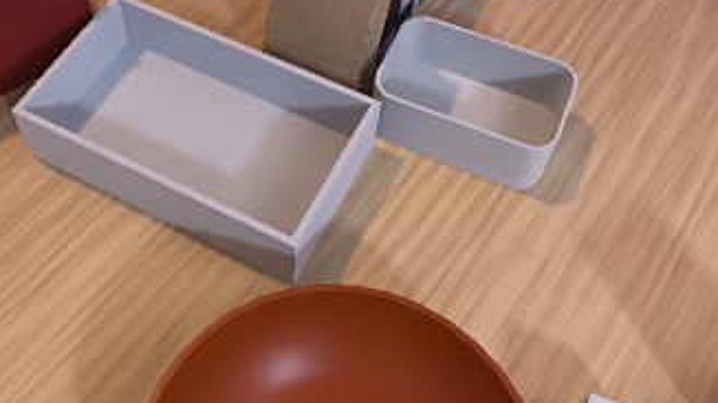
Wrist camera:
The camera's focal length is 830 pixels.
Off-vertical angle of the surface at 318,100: 0°
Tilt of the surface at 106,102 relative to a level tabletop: 0°
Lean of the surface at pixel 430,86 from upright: 90°
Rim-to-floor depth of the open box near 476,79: 3.4 cm
